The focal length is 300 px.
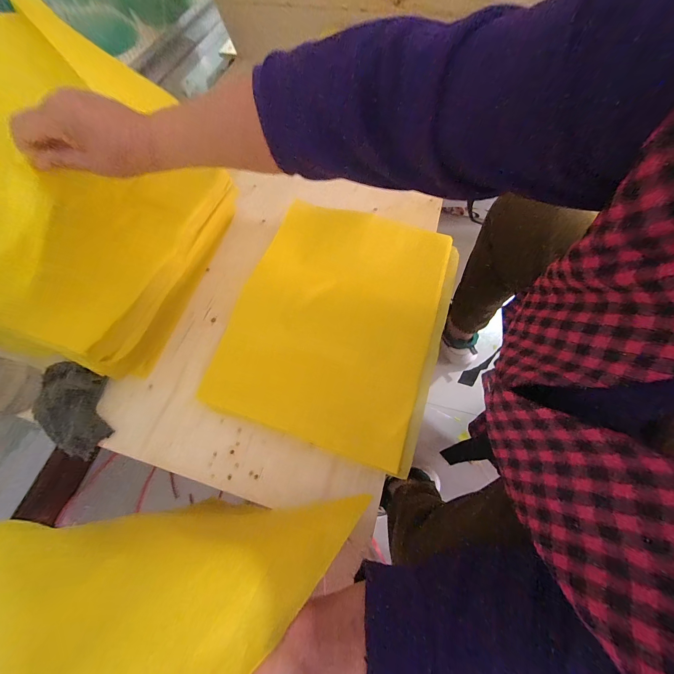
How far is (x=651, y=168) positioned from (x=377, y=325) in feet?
1.026

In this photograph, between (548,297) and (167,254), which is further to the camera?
(167,254)

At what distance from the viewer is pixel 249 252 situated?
0.538 metres

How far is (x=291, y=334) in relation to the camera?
41.6 centimetres

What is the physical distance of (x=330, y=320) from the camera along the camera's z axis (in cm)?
43.0

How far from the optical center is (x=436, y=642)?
0.810 feet

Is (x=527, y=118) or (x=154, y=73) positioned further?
(x=154, y=73)

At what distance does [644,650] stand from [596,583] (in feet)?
0.096

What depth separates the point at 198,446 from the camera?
0.395 metres

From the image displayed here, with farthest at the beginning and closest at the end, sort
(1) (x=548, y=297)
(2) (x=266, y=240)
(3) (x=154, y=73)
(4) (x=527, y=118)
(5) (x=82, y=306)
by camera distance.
(3) (x=154, y=73), (2) (x=266, y=240), (5) (x=82, y=306), (1) (x=548, y=297), (4) (x=527, y=118)

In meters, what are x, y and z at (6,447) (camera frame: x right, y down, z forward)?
(-0.720, 0.241, 0.645)

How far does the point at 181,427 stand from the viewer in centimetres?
40.7

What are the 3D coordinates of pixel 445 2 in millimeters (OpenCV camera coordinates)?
(221, -681, 602)

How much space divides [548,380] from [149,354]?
0.506 metres

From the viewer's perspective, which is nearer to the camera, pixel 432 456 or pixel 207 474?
pixel 207 474

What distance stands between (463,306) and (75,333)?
700 mm

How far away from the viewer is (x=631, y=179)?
154 millimetres

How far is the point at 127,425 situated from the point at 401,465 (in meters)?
0.376

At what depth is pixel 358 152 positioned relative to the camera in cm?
25.7

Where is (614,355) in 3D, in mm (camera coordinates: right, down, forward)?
(178, 12, 189)

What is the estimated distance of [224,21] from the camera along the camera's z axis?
793 mm

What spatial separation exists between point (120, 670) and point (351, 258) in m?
0.447

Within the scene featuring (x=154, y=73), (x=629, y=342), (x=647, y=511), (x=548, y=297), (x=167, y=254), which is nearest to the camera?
(x=647, y=511)
